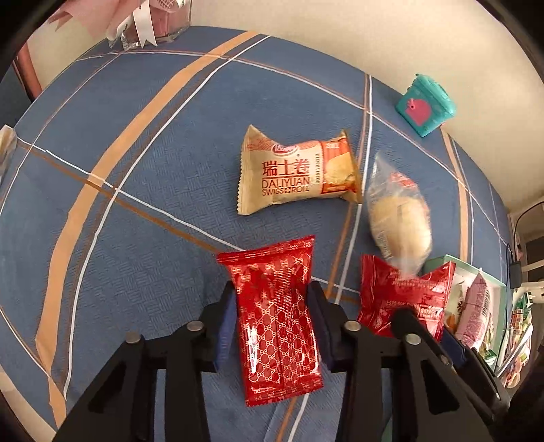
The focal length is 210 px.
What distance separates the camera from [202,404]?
4.3 cm

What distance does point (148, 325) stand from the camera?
0.352 feet

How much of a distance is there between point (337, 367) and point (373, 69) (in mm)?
427

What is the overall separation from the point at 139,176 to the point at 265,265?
115mm

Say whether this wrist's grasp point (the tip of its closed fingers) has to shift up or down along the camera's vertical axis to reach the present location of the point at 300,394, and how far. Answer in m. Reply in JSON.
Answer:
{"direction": "down", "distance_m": 0.063}

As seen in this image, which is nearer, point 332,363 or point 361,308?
point 332,363

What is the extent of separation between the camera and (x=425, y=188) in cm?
18.4

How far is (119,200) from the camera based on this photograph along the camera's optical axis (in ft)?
0.405

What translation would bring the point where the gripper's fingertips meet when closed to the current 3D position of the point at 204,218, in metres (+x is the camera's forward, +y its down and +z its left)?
(0.003, -0.045, 0.043)

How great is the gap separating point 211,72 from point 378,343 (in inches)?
10.49

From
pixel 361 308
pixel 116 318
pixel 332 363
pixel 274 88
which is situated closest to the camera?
pixel 332 363

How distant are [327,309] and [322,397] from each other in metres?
0.089

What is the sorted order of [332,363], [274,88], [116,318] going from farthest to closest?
[274,88] > [116,318] > [332,363]

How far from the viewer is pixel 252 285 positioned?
0.108 m

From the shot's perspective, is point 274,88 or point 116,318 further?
point 274,88

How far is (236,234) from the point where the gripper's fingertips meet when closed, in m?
0.041

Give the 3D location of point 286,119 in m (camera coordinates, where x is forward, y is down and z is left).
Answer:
(0.167, -0.102, -0.014)

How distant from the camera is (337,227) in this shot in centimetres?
15.0

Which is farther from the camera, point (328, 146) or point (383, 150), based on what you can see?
point (383, 150)

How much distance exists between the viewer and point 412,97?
0.587 feet

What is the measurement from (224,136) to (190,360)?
154 millimetres

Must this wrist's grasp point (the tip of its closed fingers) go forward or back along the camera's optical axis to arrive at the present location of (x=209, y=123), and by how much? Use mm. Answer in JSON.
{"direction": "forward", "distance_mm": 23}

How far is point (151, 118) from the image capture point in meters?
0.145

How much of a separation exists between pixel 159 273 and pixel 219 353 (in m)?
0.075

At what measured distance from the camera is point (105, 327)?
0.323 ft

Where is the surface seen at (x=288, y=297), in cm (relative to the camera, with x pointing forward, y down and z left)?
(11.1, 3.5, -0.9)

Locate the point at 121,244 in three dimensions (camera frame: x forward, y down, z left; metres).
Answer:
(0.117, 0.008, 0.103)
